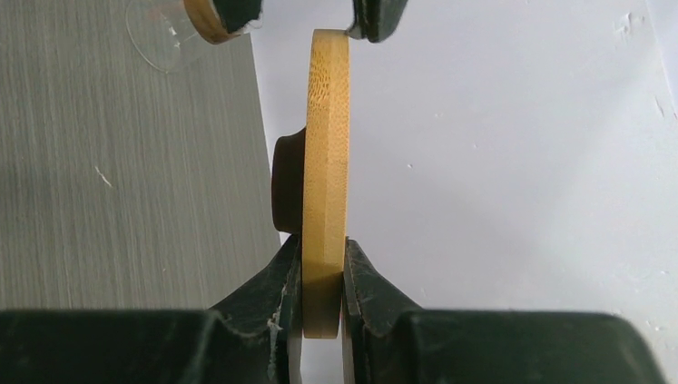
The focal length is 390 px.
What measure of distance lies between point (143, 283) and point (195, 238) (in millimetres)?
94

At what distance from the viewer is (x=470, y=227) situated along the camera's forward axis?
0.589 meters

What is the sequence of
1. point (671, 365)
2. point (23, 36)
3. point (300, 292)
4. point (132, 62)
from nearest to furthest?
point (300, 292) → point (23, 36) → point (132, 62) → point (671, 365)

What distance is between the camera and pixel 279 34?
28.27 inches

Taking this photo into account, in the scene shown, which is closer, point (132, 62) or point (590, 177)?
point (132, 62)

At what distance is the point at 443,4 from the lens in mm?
630

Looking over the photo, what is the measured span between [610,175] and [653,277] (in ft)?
0.468

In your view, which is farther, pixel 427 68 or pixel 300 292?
pixel 427 68

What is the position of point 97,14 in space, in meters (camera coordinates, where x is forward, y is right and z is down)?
(0.397, -0.249, -0.183)

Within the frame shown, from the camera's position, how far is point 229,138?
1.900ft

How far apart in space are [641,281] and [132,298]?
617 mm

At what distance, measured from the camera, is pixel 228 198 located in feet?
1.796

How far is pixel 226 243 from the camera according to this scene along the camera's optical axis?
520mm

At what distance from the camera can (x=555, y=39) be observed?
574 mm

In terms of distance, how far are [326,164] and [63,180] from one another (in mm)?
319

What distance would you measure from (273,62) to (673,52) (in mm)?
596

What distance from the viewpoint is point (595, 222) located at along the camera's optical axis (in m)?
0.542

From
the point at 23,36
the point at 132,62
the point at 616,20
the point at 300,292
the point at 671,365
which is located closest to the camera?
the point at 300,292

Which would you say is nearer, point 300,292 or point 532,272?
point 300,292

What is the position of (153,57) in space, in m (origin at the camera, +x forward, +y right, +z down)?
(0.461, -0.220, -0.160)

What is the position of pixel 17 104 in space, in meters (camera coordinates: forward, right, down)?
(0.304, -0.256, -0.069)

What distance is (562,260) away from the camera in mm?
551

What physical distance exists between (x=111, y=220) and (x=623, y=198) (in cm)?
62.3
